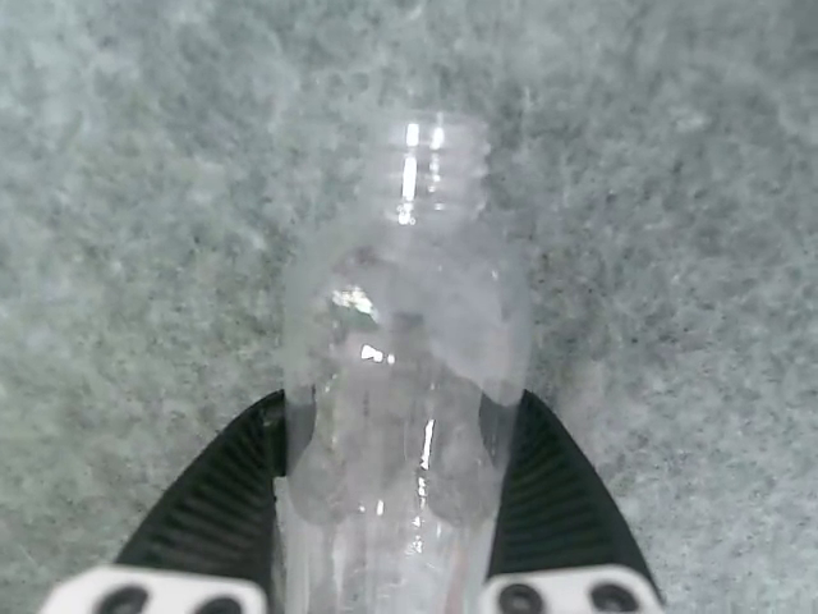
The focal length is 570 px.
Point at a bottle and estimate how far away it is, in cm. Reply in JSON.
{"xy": [407, 312], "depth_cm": 11.4}
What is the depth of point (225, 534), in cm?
8.9
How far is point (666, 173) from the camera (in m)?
0.117
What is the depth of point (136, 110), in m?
0.109
